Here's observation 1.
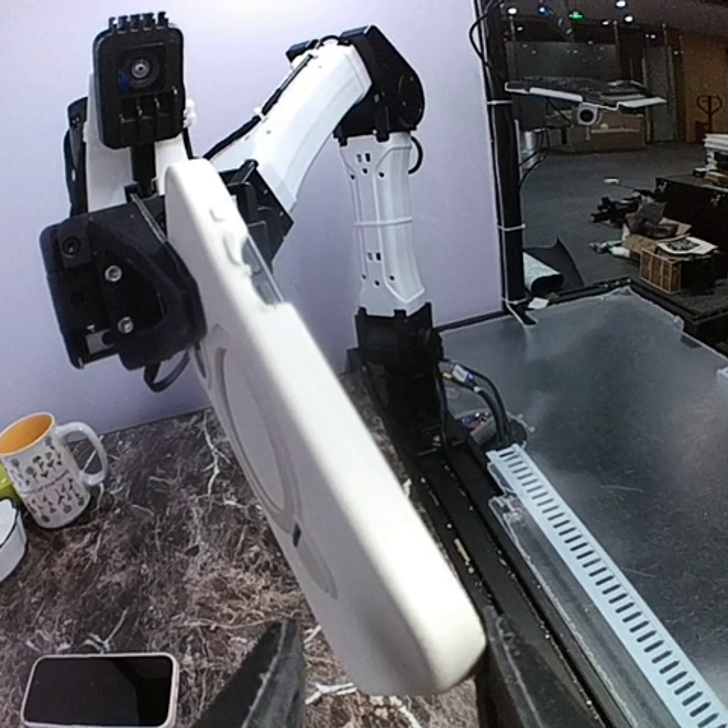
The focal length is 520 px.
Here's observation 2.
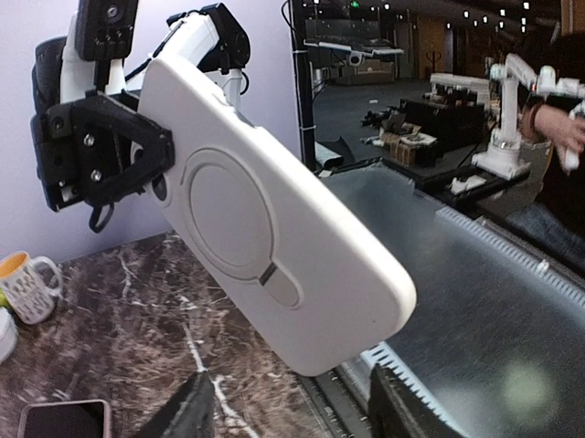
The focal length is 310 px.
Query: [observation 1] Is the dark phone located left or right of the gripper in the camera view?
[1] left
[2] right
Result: 1
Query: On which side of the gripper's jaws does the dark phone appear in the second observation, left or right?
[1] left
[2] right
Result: 1
